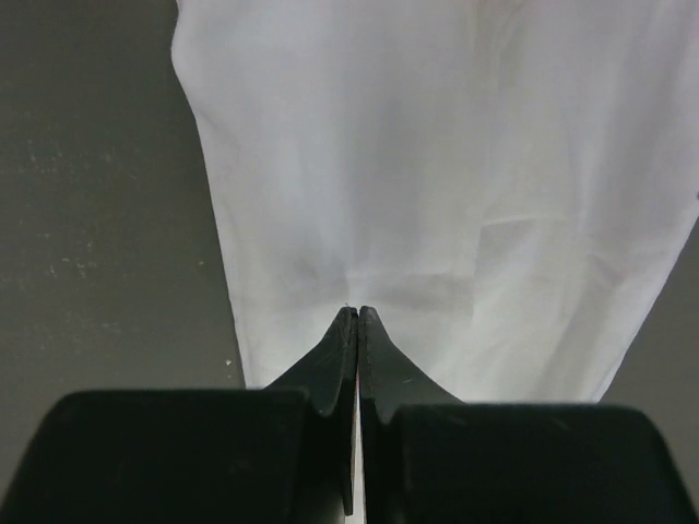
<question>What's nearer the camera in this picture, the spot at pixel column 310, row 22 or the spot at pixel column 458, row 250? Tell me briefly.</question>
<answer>The spot at pixel column 310, row 22 is closest.</answer>
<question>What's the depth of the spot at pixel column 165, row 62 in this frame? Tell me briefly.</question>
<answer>The camera is 5.1 in from the spot at pixel column 165, row 62.</answer>
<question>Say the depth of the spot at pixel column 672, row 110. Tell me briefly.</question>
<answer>It's about 6.5 in away.</answer>
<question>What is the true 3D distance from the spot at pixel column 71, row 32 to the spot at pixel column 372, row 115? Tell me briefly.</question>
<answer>Best guess: 3.6 in.</answer>
